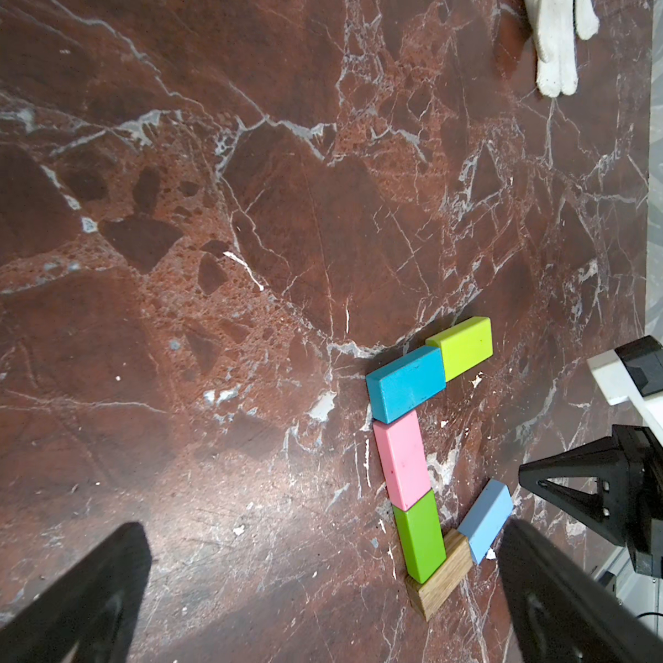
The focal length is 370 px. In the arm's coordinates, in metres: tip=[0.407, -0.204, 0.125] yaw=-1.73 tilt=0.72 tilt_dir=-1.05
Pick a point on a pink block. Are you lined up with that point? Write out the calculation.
Pink block: at (398, 438)
Going straight down, the gripper lands at: (198, 429)
Offset right in the image ≈ 0.126 m
Offset up in the image ≈ -0.023 m
Image right, in the arm's axes = (cos(yaw), sin(yaw)) = (cos(-1.73), sin(-1.73)) = (-0.159, -0.987)
Image up, in the arm's axes = (-sin(yaw), cos(yaw)) = (0.987, -0.159)
Move = offset right · image right + offset up · image up = 0.126 · (-0.159, -0.987) + (-0.023) · (0.987, -0.159) = (-0.043, -0.121) m
Target = tip + move = (0.407, -0.204) + (-0.043, -0.121) = (0.364, -0.325) m
Length of the move = √((-0.043)² + (-0.121)²) = 0.128 m
Lined up (within 0.02 m)? 0.128 ≥ 0.02, so no
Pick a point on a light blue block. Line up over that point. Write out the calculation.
Light blue block: at (405, 383)
Going straight down, the gripper lands at: (198, 429)
Offset right in the image ≈ 0.132 m
Offset up in the image ≈ 0.011 m
Image right, in the arm's axes = (cos(yaw), sin(yaw)) = (cos(-1.73), sin(-1.73)) = (-0.159, -0.987)
Image up, in the arm's axes = (-sin(yaw), cos(yaw)) = (0.987, -0.159)
Move = offset right · image right + offset up · image up = 0.132 · (-0.159, -0.987) + 0.011 · (0.987, -0.159) = (-0.010, -0.132) m
Target = tip + move = (0.407, -0.204) + (-0.010, -0.132) = (0.397, -0.336) m
Length of the move = √((-0.010)² + (-0.132)²) = 0.132 m
Lined up to begin with (within 0.02 m)? 0.132 ≥ 0.02, so no
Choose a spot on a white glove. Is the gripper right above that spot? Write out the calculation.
White glove: at (549, 37)
Going straight down, the gripper lands at: (198, 429)
Offset right in the image ≈ 0.303 m
Offset up in the image ≈ 0.282 m
Image right, in the arm's axes = (cos(yaw), sin(yaw)) = (cos(-1.73), sin(-1.73)) = (-0.159, -0.987)
Image up, in the arm's axes = (-sin(yaw), cos(yaw)) = (0.987, -0.159)
Move = offset right · image right + offset up · image up = 0.303 · (-0.159, -0.987) + 0.282 · (0.987, -0.159) = (0.230, -0.344) m
Target = tip + move = (0.407, -0.204) + (0.230, -0.344) = (0.637, -0.548) m
Length of the move = √(0.230² + (-0.344)²) = 0.414 m
Lined up (within 0.02 m)? 0.414 ≥ 0.02, so no
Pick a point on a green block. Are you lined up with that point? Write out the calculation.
Green block: at (416, 521)
Going straight down, the gripper lands at: (198, 429)
Offset right in the image ≈ 0.147 m
Offset up in the image ≈ -0.084 m
Image right, in the arm's axes = (cos(yaw), sin(yaw)) = (cos(-1.73), sin(-1.73)) = (-0.159, -0.987)
Image up, in the arm's axes = (-sin(yaw), cos(yaw)) = (0.987, -0.159)
Move = offset right · image right + offset up · image up = 0.147 · (-0.159, -0.987) + (-0.084) · (0.987, -0.159) = (-0.106, -0.132) m
Target = tip + move = (0.407, -0.204) + (-0.106, -0.132) = (0.301, -0.336) m
Length of the move = √((-0.106)² + (-0.132)²) = 0.169 m
Lined up (within 0.02 m)? 0.169 ≥ 0.02, so no
